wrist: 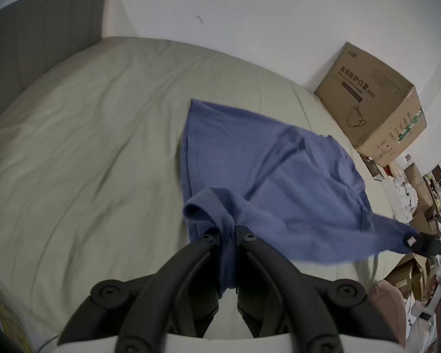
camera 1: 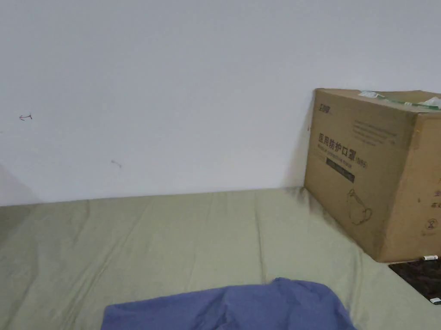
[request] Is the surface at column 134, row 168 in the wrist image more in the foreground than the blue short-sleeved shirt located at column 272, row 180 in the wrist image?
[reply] yes
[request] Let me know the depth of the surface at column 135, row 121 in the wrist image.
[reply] It's roughly 28 centimetres from the lens.
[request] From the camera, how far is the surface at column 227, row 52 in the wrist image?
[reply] That's 77 centimetres.
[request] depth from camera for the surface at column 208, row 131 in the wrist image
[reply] Around 32 centimetres.
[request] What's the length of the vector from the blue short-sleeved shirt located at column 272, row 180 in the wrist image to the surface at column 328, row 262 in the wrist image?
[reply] Roughly 20 centimetres.
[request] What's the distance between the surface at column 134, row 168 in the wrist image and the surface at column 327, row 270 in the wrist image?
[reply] Somewhere around 39 centimetres.
